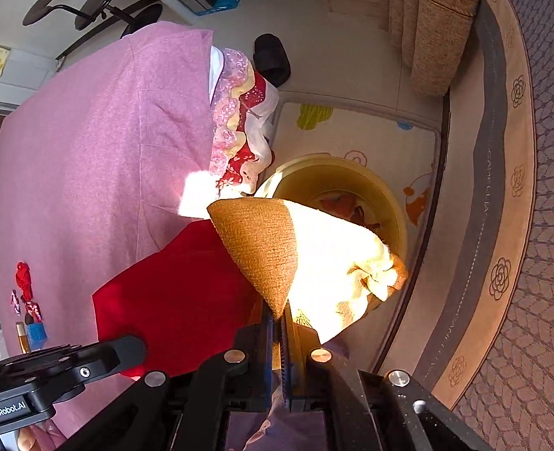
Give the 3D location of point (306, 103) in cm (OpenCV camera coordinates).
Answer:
(8.7, -36.2, 68.4)

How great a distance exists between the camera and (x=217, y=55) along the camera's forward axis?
0.354m

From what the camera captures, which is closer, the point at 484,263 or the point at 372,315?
the point at 484,263

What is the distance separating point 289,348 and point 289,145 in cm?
67.4

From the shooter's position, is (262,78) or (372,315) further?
(372,315)

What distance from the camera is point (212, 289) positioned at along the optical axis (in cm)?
13.3

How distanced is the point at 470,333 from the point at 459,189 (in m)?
0.318

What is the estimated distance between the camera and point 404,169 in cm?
59.9

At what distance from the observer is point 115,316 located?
0.121 m

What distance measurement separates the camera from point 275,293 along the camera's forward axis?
110mm

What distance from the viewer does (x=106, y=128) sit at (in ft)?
0.824

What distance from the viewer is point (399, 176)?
604 mm

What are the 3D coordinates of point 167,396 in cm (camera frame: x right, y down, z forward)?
(-3.3, 5.1, 5.8)

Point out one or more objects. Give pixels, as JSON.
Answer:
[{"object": "blue box", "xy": [36, 333]}]

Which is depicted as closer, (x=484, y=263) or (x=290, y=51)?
(x=484, y=263)

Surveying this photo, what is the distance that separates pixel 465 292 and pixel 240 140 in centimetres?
41.7

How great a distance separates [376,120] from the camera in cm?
62.2

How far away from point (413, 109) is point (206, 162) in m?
0.587
